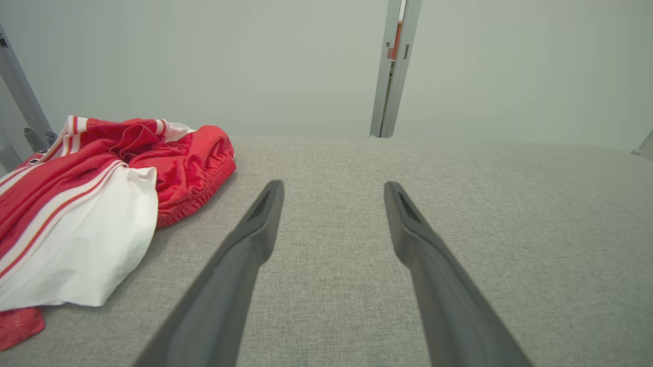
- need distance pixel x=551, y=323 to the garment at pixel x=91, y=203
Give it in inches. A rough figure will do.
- ~16 inches
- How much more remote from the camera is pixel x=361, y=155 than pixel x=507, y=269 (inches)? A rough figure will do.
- It's 6 inches deeper.
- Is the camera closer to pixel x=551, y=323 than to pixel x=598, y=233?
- yes
